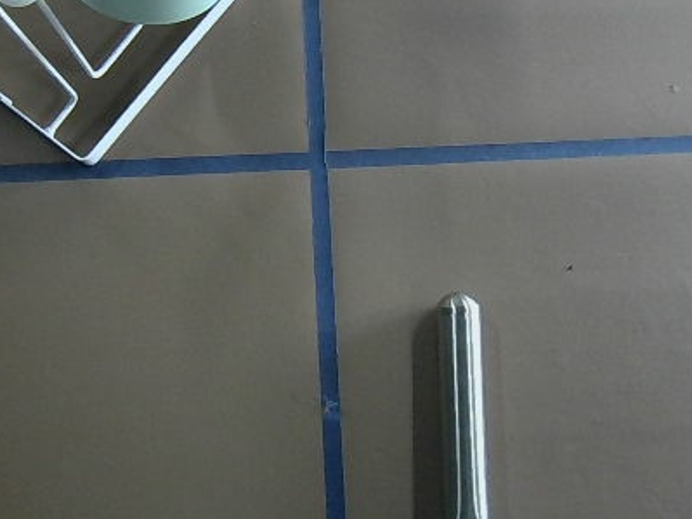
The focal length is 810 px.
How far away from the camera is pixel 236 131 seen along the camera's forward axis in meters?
0.441

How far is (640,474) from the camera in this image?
0.435 metres

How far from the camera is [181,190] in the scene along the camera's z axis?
0.437 metres

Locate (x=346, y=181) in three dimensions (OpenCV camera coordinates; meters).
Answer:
(0.000, -0.043, 0.441)

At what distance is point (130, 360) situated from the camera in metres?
0.429

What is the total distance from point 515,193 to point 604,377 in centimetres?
11.1

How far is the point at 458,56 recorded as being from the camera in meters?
0.450

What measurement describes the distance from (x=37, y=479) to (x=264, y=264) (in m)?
0.158

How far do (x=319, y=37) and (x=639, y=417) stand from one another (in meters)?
0.272

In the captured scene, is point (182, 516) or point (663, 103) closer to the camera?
point (182, 516)

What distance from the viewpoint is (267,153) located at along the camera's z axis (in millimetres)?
441

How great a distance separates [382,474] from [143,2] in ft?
0.856

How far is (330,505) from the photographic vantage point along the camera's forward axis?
426 mm

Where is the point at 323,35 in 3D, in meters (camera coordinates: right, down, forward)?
(-0.013, -0.125, 0.448)

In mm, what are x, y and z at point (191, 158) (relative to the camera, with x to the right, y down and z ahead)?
(-84, -55, 439)

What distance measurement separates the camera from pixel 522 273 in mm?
441

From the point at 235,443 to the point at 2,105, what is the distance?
0.720 ft

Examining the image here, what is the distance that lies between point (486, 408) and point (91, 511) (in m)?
0.211

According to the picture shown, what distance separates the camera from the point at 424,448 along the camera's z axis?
0.431 m
